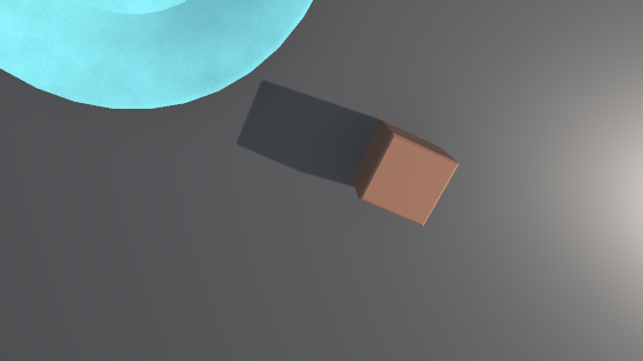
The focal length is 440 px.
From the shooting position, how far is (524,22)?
226 millimetres

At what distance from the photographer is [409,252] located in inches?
10.40

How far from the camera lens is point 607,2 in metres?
0.22

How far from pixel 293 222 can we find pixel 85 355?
6.51 inches

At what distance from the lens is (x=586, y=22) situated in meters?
0.23

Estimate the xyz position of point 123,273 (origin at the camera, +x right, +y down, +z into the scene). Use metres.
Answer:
(-0.120, 0.057, 0.264)

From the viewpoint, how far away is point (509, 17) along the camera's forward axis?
22.5 centimetres

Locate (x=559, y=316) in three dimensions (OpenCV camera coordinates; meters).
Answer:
(0.151, 0.087, 0.280)

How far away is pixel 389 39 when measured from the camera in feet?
0.74

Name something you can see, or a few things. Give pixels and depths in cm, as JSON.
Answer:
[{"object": "block", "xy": [403, 174], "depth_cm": 21.1}]

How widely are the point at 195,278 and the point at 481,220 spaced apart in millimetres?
175

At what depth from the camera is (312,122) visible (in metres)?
0.24

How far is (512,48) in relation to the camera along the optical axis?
0.23 m

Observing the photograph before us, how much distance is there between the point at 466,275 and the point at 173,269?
0.587ft

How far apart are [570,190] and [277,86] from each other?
0.18 m
